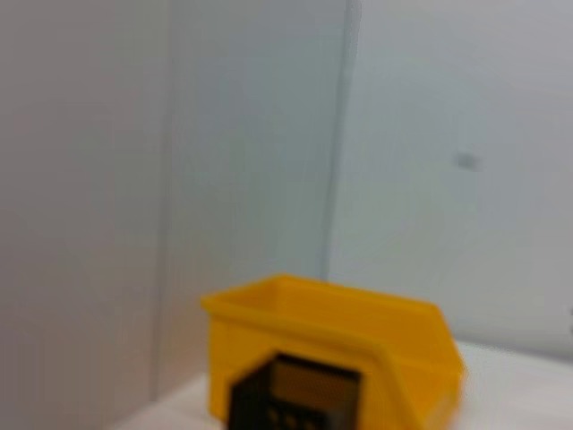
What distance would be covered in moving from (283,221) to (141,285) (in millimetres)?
285

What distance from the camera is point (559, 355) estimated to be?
0.799m

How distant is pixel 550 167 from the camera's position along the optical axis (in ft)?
2.621

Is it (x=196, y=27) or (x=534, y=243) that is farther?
(x=534, y=243)

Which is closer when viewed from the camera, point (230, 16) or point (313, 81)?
point (230, 16)

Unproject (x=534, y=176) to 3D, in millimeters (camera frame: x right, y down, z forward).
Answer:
(373, -60, 808)

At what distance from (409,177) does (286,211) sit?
225 millimetres

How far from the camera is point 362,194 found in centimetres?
92.0

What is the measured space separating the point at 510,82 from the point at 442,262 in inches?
11.39

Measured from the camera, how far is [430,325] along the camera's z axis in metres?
0.626

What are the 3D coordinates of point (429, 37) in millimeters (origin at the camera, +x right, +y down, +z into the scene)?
(233, -283, 862)

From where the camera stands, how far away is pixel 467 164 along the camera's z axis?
0.846m

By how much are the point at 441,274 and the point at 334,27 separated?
42.5cm

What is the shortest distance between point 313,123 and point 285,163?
0.102m

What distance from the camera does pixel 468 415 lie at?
592 millimetres

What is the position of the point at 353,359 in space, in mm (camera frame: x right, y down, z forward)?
(66, 129, 497)

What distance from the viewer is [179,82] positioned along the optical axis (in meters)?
0.564

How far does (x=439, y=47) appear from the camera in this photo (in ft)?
2.806

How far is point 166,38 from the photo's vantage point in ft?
1.772

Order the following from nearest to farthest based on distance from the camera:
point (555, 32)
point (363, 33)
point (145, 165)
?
point (145, 165) → point (555, 32) → point (363, 33)

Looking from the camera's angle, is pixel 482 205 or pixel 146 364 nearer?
pixel 146 364

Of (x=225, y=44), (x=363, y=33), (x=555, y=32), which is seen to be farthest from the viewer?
(x=363, y=33)

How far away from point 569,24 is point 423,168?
0.283m
